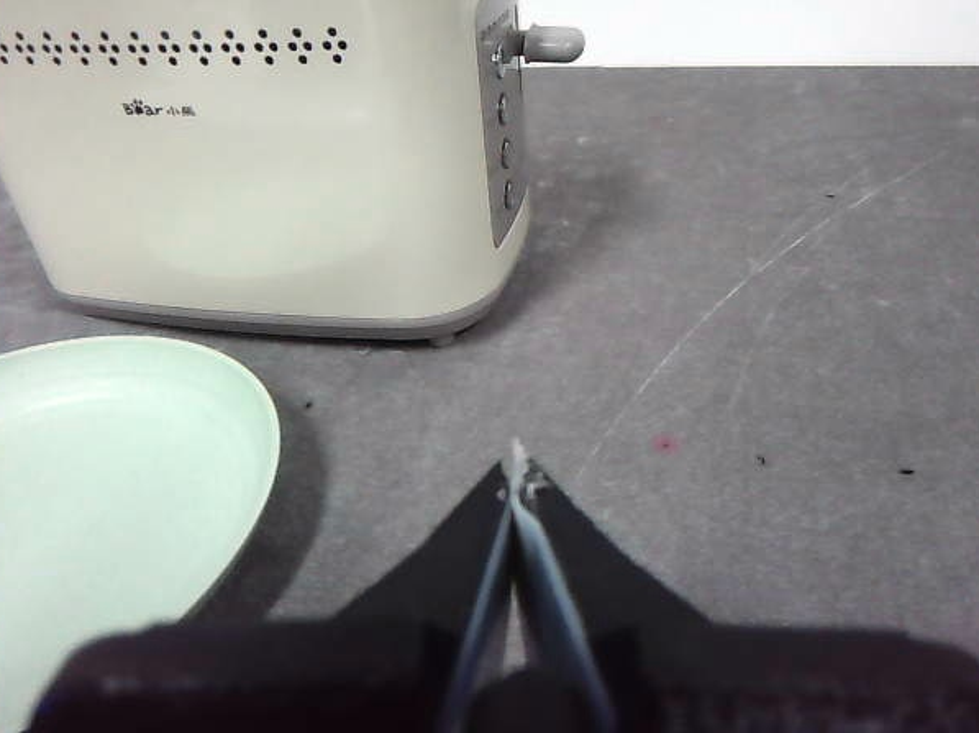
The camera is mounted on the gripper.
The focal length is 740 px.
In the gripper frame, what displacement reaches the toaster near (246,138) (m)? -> left 0.107; up 0.039; forward 0.191
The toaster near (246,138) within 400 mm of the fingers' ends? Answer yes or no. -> Yes
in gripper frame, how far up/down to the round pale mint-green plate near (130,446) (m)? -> down 0.081
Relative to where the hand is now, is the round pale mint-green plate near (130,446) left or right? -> left
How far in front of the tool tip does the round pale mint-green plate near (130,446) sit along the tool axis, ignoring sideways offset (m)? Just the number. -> 0.154
